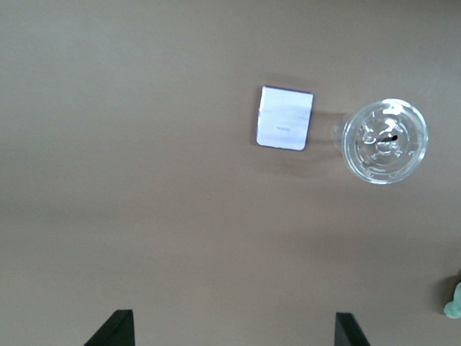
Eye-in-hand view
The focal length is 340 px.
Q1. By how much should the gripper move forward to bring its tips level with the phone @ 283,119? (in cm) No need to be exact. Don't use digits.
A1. Thirty-six centimetres.

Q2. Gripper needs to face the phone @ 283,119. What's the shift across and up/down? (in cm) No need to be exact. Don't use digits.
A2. Five centimetres to the right / thirteen centimetres up.

